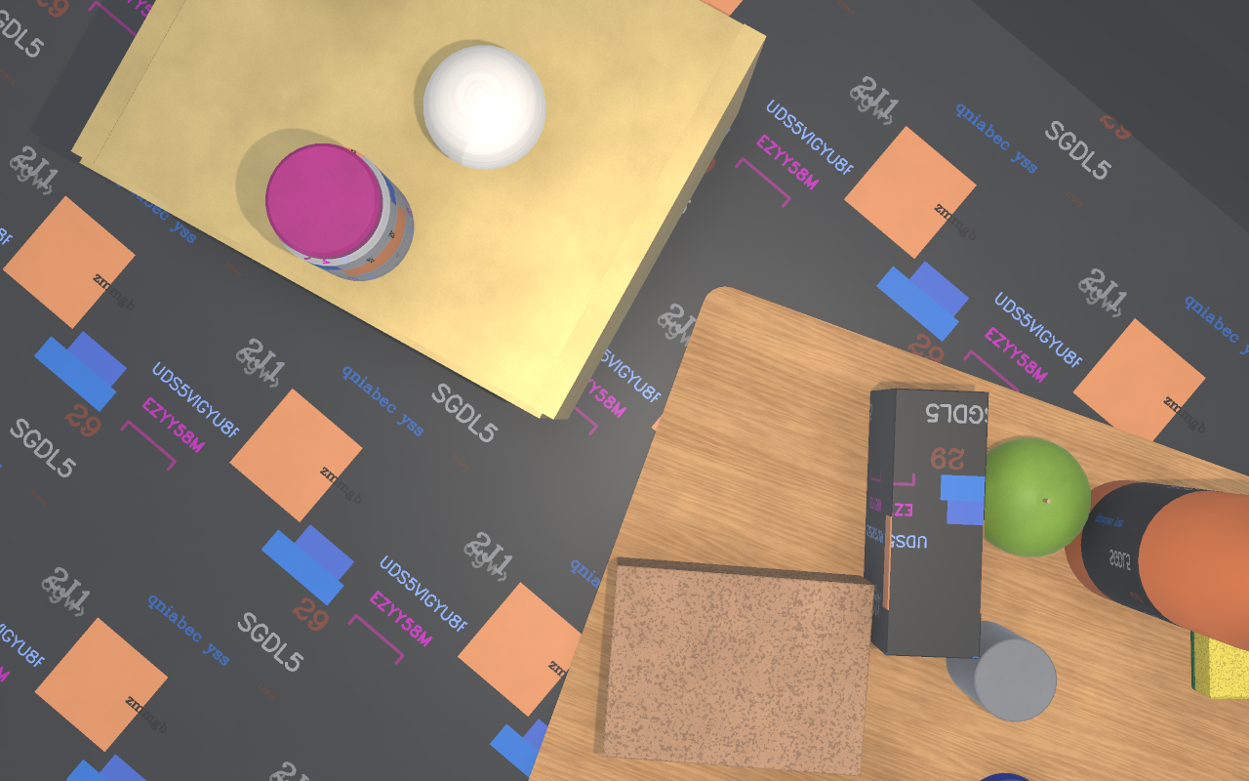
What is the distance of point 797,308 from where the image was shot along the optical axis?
1075 millimetres

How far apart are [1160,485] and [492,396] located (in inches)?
18.37

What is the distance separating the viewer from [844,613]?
1.005 metres

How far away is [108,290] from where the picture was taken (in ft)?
3.529

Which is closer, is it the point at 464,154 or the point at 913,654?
the point at 464,154

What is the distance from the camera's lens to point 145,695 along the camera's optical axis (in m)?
1.070

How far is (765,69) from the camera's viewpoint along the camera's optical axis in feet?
3.538

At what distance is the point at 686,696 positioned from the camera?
100.4 centimetres

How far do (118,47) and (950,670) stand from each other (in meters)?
0.753

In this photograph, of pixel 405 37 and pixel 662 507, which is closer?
pixel 405 37

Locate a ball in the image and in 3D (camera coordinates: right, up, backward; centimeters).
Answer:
(484, 107), at (-7.5, 15.2, -79.3)

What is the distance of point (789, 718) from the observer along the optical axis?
3.294 ft

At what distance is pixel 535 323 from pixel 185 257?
350mm

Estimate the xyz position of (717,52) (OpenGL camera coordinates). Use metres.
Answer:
(0.054, 0.197, -0.862)

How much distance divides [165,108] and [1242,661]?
0.802 metres

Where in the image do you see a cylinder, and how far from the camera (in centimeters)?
(1006,675), 98.0 centimeters

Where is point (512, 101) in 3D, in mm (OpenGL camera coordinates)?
(-60, 156, -797)

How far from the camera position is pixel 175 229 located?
107.6 cm

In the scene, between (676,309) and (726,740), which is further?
(676,309)
